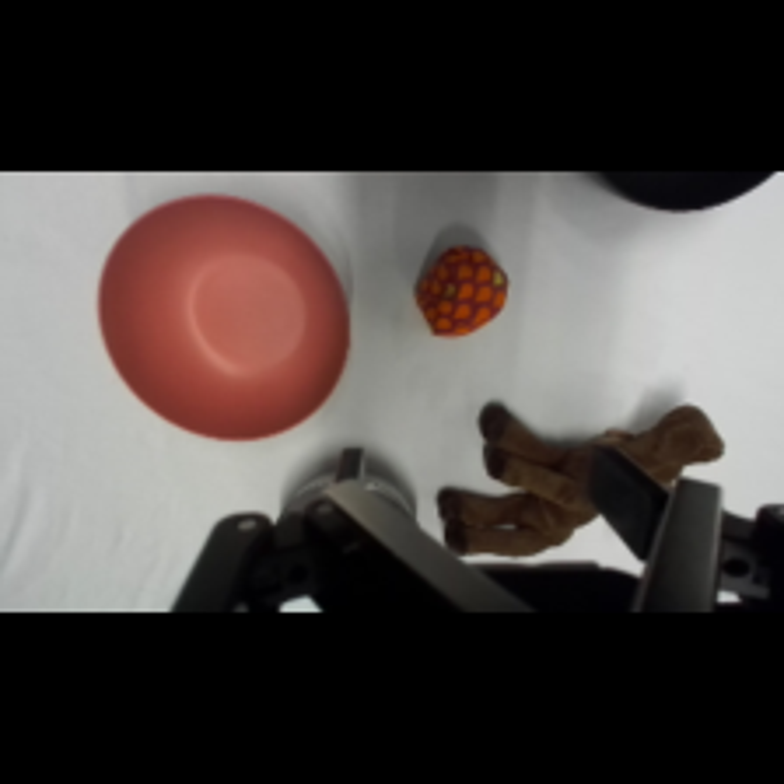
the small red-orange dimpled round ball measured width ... 6.6 cm
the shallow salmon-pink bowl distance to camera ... 35.3 cm
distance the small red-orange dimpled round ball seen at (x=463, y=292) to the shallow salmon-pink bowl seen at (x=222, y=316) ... 19.9 cm
